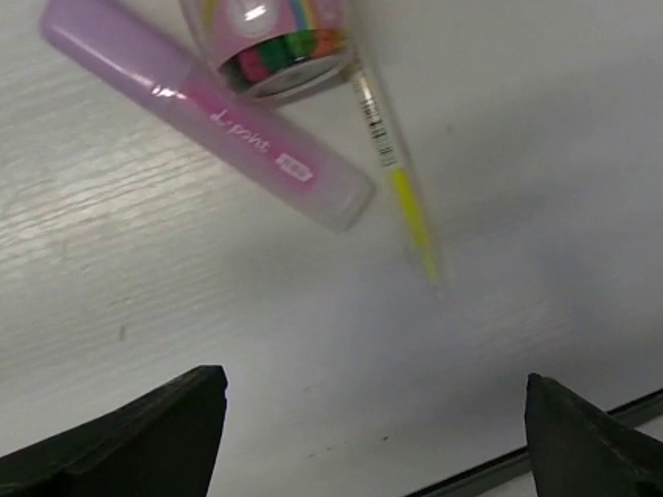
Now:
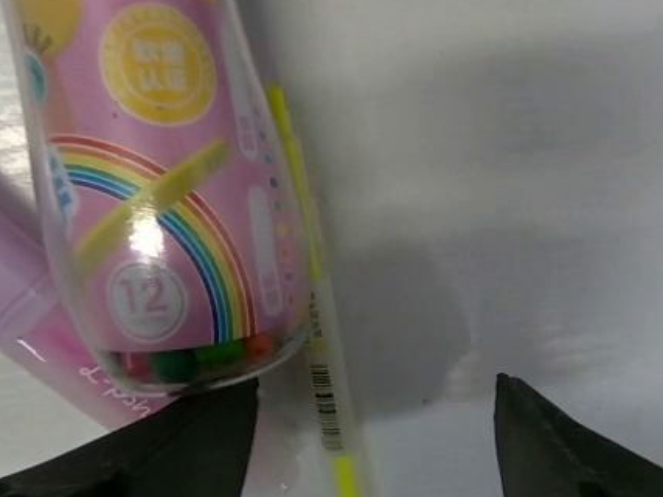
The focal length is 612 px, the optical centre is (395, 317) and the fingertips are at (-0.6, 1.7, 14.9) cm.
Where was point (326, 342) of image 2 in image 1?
[369, 82]
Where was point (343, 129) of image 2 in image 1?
out of view
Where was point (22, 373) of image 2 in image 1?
[174, 136]
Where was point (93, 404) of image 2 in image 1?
[222, 144]
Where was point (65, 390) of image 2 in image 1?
[203, 137]
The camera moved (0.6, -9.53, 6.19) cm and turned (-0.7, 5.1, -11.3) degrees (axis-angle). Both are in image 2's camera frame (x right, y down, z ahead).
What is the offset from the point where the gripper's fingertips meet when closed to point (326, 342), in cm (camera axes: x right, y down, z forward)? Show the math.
Match in image 1: (369, 82)
Lens distortion: small
With the camera's turn undone = (369, 82) rotated by (0.7, -5.1, 11.3) degrees = (362, 66)
Parallax in y = 66 − 342 = -276 px
Pixels from centre = 66 − 317 = -251 px
Depth = (focal length × move down − pixels from centre × move ahead) ÷ parallax = (612 × (-9.53) − (-251) × 6.19) ÷ (-276) = (-5832.36 − (-1553.69)) ÷ (-276) = -4278.67 ÷ (-276) = 15.5 cm
Right of the camera = (x − centre x) × depth ÷ focal length = (326 − 395) × 15.5 ÷ 612 = -1.7 cm
Down from the camera = (y − centre y) × depth ÷ focal length = (342 − 317) × 15.5 ÷ 612 = 0.6 cm
From the fingertips = (right, down, depth) − fingertips = (-1.7, 0.6, 15.5) − (-0.6, 1.7, 14.9) = (-1.1, -1.1, 0.6) cm
Is that point where the fingertips would close? maybe
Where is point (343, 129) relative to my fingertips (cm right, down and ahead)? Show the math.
Match in image 1: out of view, so can't triangulate
Depth ≈ 14.7 cm
Right of the camera = (x − centre x) × depth ÷ focal length = (343 − 395) × 14.7 ÷ 612 = -1.2 cm
Down from the camera = (y − centre y) × depth ÷ focal length = (129 − 317) × 14.7 ÷ 612 = -4.5 cm
From the fingertips = (right, down, depth) − fingertips = (-1.2, -4.5, 14.7) − (-0.6, 1.7, 14.9) = (-0.6, -6.2, -0.2) cm
Is that point where the fingertips would close? no
